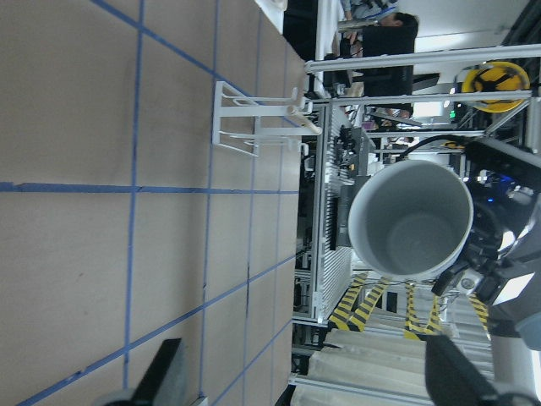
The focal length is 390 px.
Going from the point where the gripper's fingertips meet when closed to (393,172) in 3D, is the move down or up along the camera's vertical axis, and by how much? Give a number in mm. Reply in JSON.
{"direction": "up", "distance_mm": 86}

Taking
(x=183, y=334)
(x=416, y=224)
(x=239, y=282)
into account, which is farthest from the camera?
(x=239, y=282)

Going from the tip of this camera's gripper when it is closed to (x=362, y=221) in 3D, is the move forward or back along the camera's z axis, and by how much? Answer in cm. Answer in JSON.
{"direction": "forward", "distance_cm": 20.6}

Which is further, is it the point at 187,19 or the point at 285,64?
the point at 285,64

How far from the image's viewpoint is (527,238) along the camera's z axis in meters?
0.373

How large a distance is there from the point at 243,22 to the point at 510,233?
790 millimetres

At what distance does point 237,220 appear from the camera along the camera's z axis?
96.3 centimetres

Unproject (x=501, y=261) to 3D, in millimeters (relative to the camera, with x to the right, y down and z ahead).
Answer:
(190, 47, 325)

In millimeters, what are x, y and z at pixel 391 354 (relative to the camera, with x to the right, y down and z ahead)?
(596, 752, 1962)

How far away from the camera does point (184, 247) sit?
73.7cm

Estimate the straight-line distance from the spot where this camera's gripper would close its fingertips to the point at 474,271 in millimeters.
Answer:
226

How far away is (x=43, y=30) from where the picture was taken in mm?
431

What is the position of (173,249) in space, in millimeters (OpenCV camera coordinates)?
(-177, 81, 702)

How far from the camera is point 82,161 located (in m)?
0.493

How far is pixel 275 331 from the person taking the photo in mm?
1315

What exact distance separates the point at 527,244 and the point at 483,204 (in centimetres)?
5.8

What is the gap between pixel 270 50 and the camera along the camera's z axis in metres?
1.120

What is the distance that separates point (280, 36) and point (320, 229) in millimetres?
1105

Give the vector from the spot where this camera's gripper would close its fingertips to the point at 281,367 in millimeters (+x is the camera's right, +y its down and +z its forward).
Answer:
(20, 526, 1244)

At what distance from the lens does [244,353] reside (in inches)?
41.67

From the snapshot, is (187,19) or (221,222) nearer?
(187,19)

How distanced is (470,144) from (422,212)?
0.270 feet

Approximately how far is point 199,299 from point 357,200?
53.6 centimetres

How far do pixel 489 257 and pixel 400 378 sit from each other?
1.624 m

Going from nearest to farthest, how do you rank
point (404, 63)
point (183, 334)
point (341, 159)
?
1. point (183, 334)
2. point (404, 63)
3. point (341, 159)

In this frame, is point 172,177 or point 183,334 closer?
point 172,177

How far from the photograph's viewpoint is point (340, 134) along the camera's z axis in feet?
7.535
